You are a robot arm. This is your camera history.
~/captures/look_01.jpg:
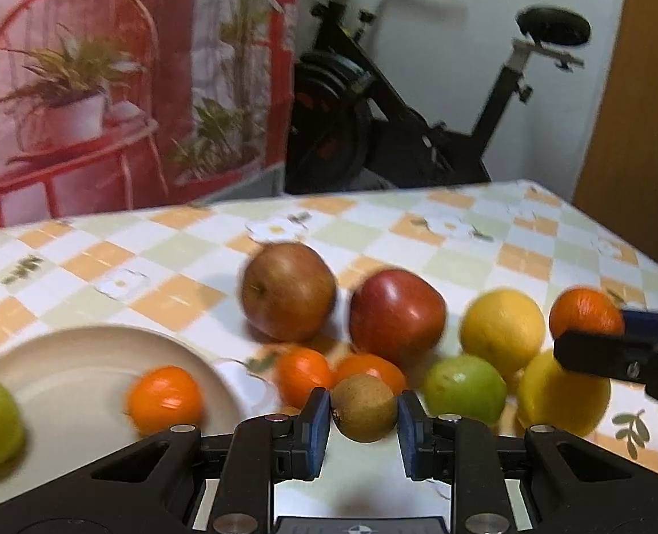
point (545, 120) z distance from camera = 122.3 cm
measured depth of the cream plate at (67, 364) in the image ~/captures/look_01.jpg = 22.5 cm
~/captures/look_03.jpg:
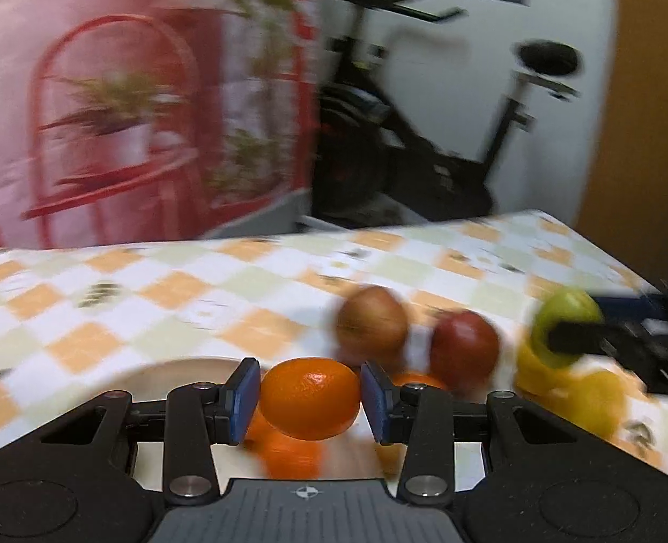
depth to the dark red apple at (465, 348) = 25.7 cm
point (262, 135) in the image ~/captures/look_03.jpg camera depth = 111.3 cm
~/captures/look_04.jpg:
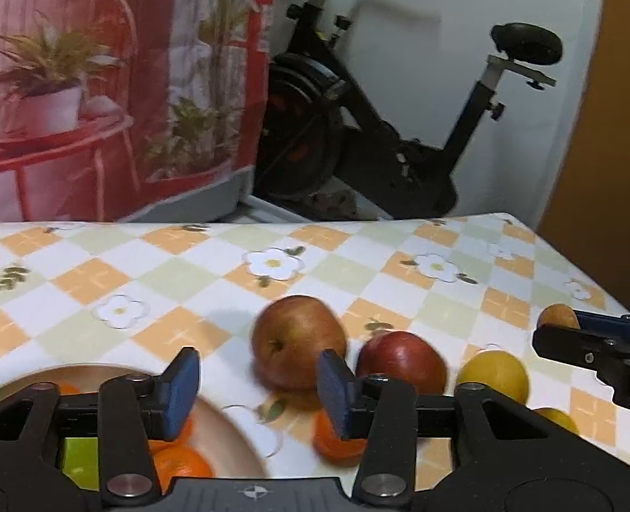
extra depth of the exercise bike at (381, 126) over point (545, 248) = 49.8 cm
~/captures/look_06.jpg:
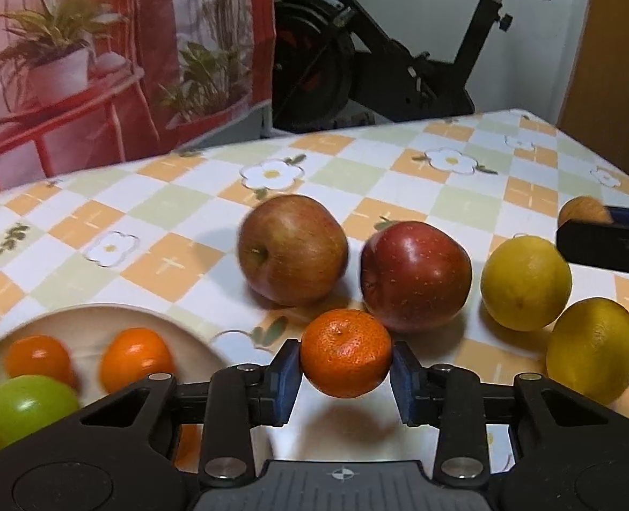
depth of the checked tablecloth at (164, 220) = 30.5 cm
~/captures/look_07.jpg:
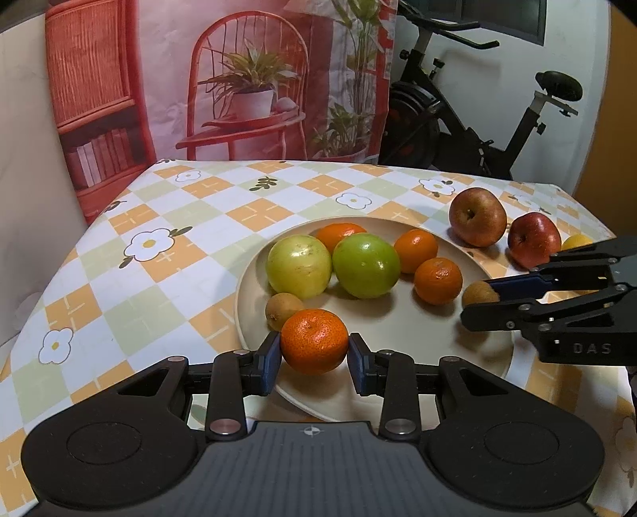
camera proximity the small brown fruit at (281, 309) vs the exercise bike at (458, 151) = The small brown fruit
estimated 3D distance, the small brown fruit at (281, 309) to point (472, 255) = 21.4 cm
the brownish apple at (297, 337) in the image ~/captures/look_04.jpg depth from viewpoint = 26.3 cm
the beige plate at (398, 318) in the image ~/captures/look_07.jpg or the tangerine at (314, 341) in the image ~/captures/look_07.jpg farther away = The beige plate
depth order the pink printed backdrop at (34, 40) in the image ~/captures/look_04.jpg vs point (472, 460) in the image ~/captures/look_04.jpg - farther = The pink printed backdrop at (34, 40) in the image ~/captures/look_04.jpg
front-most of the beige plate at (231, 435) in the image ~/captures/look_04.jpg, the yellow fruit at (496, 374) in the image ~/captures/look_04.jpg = The beige plate
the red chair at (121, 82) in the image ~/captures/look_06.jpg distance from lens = 75.3 cm
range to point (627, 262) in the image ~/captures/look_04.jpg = 75.1 cm
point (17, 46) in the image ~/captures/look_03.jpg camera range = 44.1 cm
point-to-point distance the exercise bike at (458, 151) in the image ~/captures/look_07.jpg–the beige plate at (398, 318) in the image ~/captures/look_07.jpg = 123.7 cm
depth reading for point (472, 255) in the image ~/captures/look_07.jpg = 27.9 cm
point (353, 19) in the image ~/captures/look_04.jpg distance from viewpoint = 139.9 cm
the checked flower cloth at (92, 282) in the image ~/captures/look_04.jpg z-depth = 34.0 cm
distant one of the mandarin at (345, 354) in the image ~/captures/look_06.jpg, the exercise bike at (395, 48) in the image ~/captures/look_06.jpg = The exercise bike
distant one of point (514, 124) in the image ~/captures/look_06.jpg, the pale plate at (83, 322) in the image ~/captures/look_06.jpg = Point (514, 124) in the image ~/captures/look_06.jpg
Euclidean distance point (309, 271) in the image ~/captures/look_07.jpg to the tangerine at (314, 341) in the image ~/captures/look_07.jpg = 6.8 cm
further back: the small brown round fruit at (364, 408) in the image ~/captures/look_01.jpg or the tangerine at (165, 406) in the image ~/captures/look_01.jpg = The tangerine
